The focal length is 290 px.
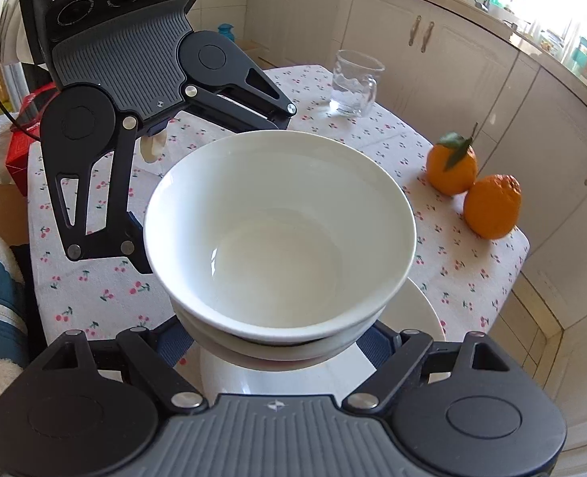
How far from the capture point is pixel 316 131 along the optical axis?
0.415 meters

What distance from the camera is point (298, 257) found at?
0.469 ft

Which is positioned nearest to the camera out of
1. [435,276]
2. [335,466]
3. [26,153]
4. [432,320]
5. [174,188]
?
[335,466]

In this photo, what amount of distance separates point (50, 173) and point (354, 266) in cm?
15.0

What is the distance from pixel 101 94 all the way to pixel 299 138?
0.102 metres

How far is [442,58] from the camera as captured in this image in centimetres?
86.6

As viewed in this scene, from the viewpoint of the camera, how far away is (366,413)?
0.175 feet

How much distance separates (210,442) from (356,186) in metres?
0.120

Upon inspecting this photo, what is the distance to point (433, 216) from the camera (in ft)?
1.170

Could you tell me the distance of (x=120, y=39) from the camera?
0.359 feet

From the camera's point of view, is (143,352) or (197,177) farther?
(197,177)

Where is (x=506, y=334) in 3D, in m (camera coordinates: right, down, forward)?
(0.824, 0.357, 0.886)

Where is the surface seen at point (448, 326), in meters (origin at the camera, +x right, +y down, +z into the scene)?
(0.158, 0.088, 0.265)

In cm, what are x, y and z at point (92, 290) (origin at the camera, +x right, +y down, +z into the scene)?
(-17.8, 4.6, 21.9)

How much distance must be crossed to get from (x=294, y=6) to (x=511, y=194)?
5.050 feet

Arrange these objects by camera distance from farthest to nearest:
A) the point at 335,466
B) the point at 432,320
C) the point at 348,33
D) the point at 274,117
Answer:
the point at 348,33 → the point at 432,320 → the point at 274,117 → the point at 335,466

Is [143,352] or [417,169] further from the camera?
[417,169]

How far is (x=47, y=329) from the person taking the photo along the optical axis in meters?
0.184

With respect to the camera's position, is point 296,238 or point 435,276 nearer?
point 296,238

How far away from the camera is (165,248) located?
0.102 metres

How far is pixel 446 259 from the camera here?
0.315 meters

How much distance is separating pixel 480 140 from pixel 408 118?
33.7 centimetres

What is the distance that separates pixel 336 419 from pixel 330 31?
155.6cm
